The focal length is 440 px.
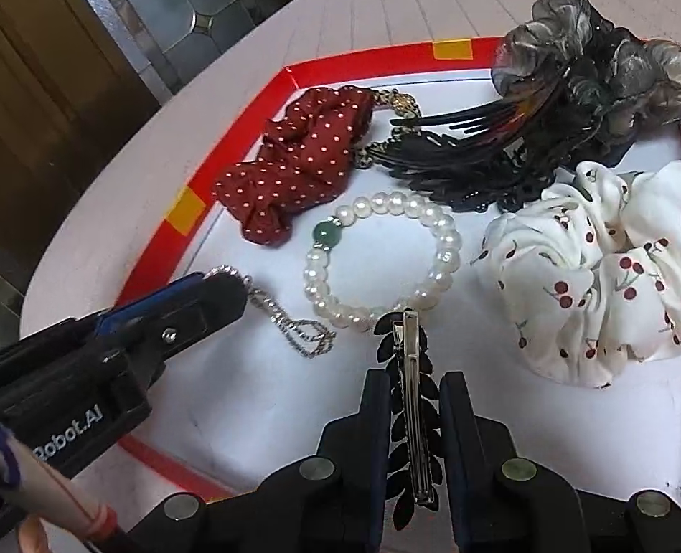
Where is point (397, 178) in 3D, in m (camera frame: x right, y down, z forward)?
(0.027, -0.047, 0.209)

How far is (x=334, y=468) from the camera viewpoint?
7.8cm

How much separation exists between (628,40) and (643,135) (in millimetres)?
48

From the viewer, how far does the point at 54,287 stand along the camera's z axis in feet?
1.17

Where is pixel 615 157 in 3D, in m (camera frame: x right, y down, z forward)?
(0.120, -0.054, 0.163)

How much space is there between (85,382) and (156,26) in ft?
2.87

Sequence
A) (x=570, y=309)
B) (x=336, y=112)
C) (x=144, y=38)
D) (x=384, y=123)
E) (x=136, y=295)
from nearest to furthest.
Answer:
(x=570, y=309) < (x=336, y=112) < (x=136, y=295) < (x=384, y=123) < (x=144, y=38)

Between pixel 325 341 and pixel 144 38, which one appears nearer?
pixel 325 341

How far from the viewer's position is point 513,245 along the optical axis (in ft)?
0.41

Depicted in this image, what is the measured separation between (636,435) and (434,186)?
12.9 cm

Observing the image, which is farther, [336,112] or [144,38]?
[144,38]

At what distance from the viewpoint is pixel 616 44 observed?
0.15 m

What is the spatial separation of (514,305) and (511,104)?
84 mm

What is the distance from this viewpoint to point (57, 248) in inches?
16.20

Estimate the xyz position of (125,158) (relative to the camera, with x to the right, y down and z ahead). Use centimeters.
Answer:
(-24.6, -12.8, 44.1)

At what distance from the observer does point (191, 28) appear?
2.539 feet

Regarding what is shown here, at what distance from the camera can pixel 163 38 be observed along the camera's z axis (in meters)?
0.74

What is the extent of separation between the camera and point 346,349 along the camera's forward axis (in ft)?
0.56

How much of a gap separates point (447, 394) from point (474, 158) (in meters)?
0.10

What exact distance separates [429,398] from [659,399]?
0.08 m

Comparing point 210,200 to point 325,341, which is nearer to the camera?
point 325,341

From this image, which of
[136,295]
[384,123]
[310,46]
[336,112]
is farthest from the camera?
[310,46]

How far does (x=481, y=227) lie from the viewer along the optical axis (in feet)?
0.57
